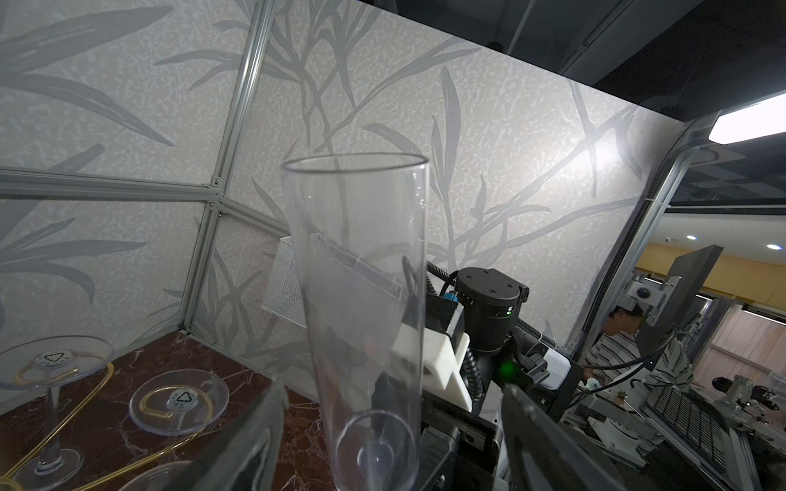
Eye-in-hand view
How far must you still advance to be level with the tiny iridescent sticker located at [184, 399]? 0.101 m
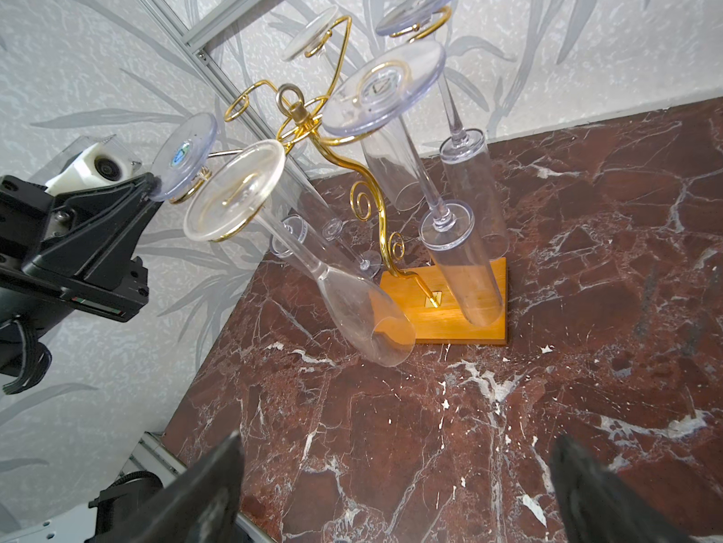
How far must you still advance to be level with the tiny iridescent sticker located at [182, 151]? 0.177 m
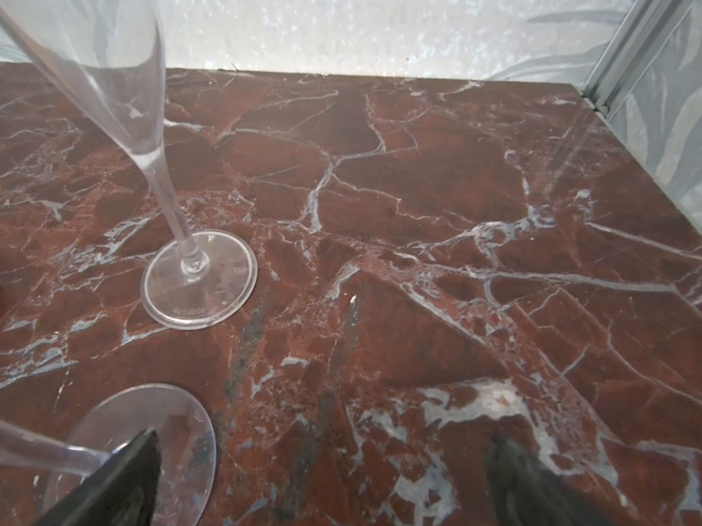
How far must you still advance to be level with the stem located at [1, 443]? 0.036 m
